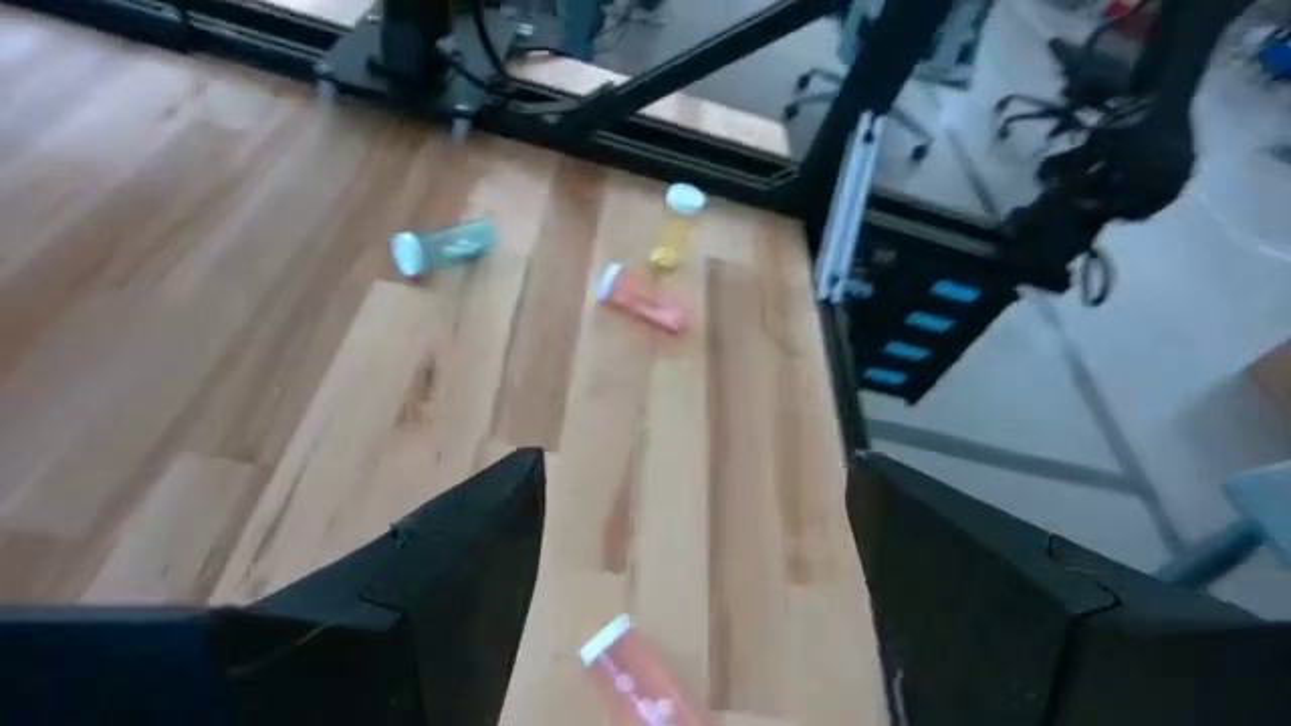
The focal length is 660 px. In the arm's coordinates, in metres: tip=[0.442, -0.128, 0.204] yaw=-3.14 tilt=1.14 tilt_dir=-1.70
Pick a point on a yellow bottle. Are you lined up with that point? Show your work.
Yellow bottle: at (676, 228)
Where the gripper would land if it went straight down: below the image
Offset right in the image ≈ 0.054 m
Offset up in the image ≈ 0.330 m
Image right, in the arm's axes = (cos(yaw), sin(yaw)) = (cos(-3.14), sin(-3.14)) = (-1.000, -0.002)
Image up, in the arm's axes = (-sin(yaw), cos(yaw)) = (0.002, -1.000)
Move = offset right × image right + offset up × image up = 0.054 × (-1.000, -0.002) + 0.330 × (0.002, -1.000) = (-0.053, -0.330) m
New position = tip + move = (0.442, -0.128) + (-0.053, -0.330) = (0.389, -0.458) m
Distance to move = √((-0.053)² + (-0.330)²) = 0.334 m
Lined up (within 0.02 m)? 0.334 ≥ 0.02, so no
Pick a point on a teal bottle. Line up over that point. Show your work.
Teal bottle: at (442, 247)
Where the gripper would land if it went straight down: below the image
Offset right in the image ≈ -0.097 m
Offset up in the image ≈ 0.281 m
Image right, in the arm's axes = (cos(yaw), sin(yaw)) = (cos(-3.14), sin(-3.14)) = (-1.000, -0.002)
Image up, in the arm's axes = (-sin(yaw), cos(yaw)) = (0.002, -1.000)
Move = offset right × image right + offset up × image up = -0.097 × (-1.000, -0.002) + 0.281 × (0.002, -1.000) = (0.098, -0.281) m
New position = tip + move = (0.442, -0.128) + (0.098, -0.281) = (0.540, -0.409) m
Distance to move = √(0.098² + (-0.281)²) = 0.298 m
Already lined up (within 0.02 m)? 0.298 ≥ 0.02, so no
